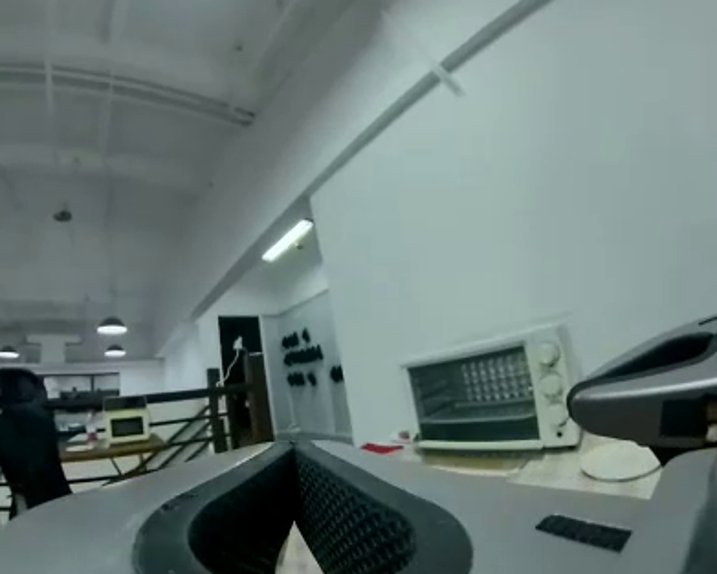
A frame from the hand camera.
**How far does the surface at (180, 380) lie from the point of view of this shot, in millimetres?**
Around 3794 mm.

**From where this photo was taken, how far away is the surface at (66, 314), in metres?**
Roughly 3.253 m from the viewpoint.

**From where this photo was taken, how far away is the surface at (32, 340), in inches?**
I'd say 107.8 in.

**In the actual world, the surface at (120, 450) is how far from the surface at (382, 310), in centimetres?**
Best guess: 158.8 cm.

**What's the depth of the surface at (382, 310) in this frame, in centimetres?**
The depth is 128.8 cm.

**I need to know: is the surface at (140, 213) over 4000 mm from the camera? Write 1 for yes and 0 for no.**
0

